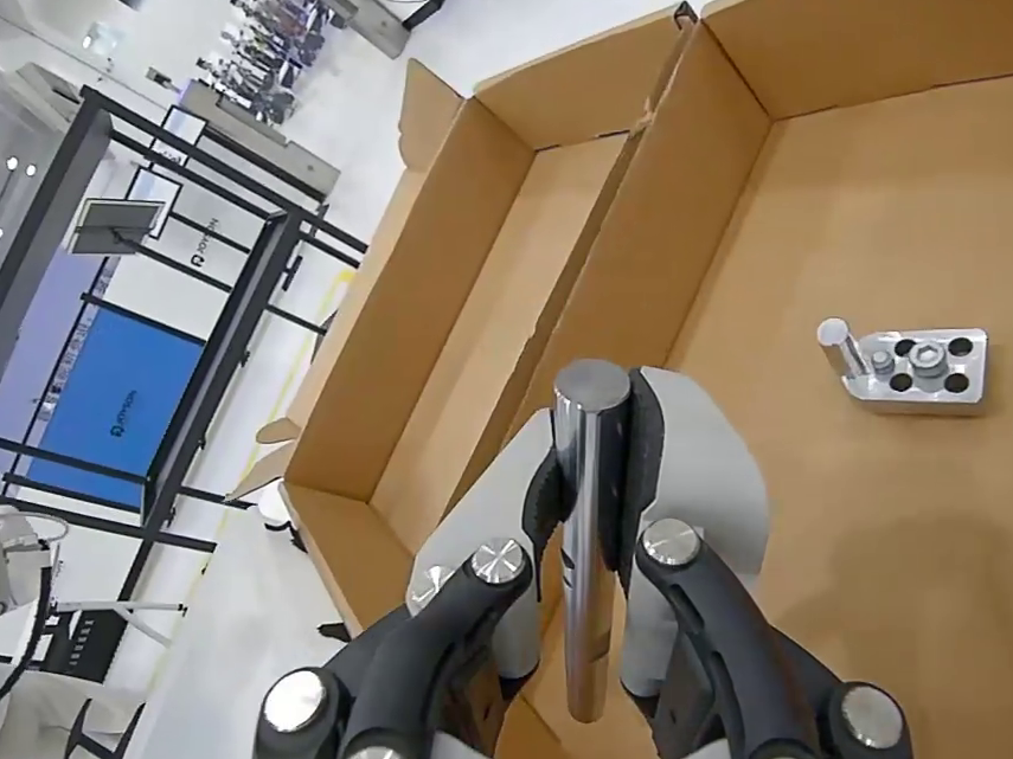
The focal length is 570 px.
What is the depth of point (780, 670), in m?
0.07
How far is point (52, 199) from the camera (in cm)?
112.0
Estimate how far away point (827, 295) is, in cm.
21.8
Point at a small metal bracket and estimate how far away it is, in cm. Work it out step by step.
Location: (893, 371)
Edge pixels: (828, 362), (985, 374)
Span in pixels = √((985 − 828)² + (374 − 362)²) = 157 px
True span ≈ 4.5 cm
Depth = focal length × true span ÷ span in pixels = 570 × 4.5 ÷ 157 = 16.3 cm
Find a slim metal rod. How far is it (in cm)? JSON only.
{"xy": [588, 388], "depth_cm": 10.2}
